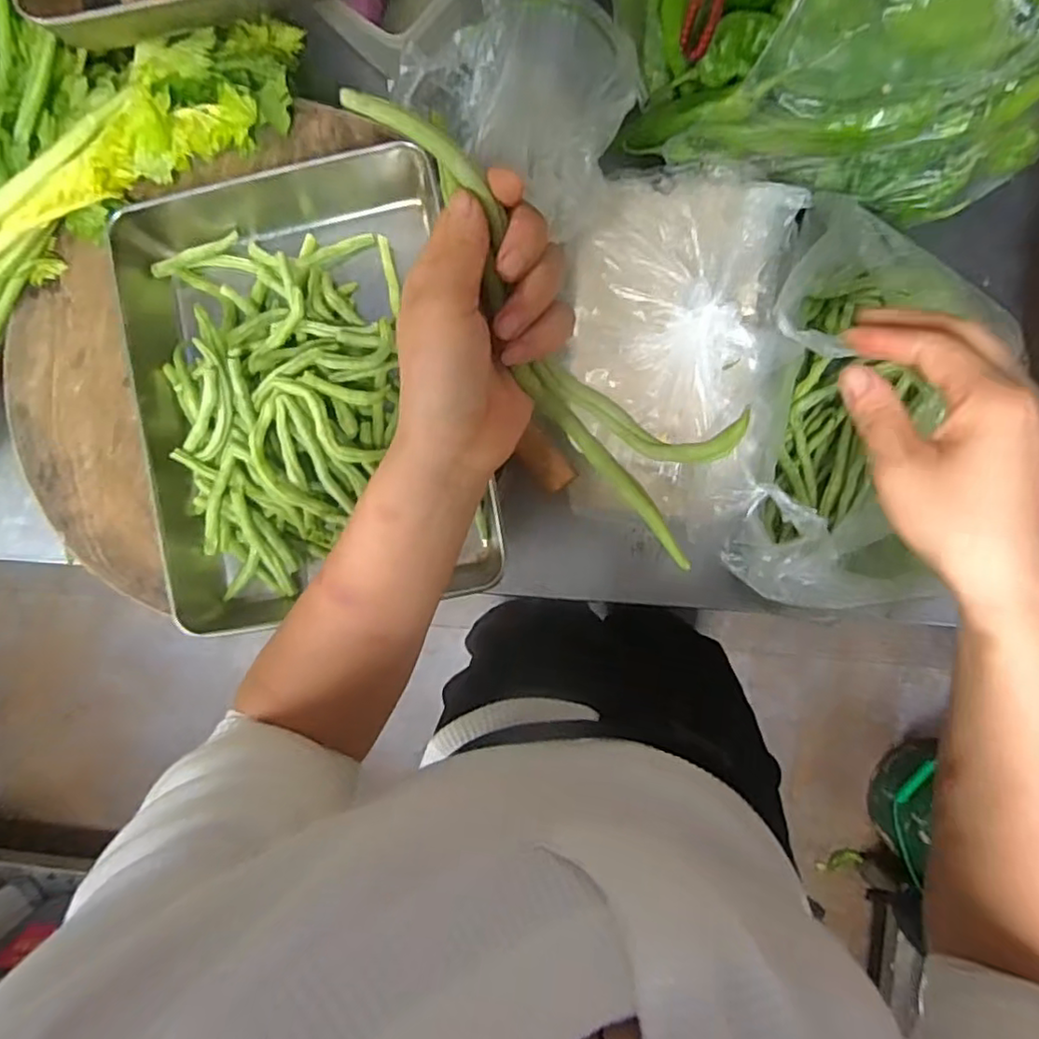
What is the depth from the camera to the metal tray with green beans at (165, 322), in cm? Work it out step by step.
Edge pixels: (370, 146), (448, 598)
Physical span across the view ≈ 38.7 cm
Span in pixels = √((448 − 370)² + (598 − 146)²) = 459 px
Focal length ≈ 640 px
Distance from the camera = focal length × physical span ÷ span in pixels = 640 × 38.7 ÷ 459 = 54.0 cm
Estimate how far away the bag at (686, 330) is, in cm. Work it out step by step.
Edge pixels: (736, 175), (670, 523)
Physical span across the view ≈ 30.5 cm
Span in pixels = √((736 − 670)² + (523 − 175)²) = 354 px
Distance from the camera = focal length × physical span ÷ span in pixels = 640 × 30.5 ÷ 354 = 55.1 cm
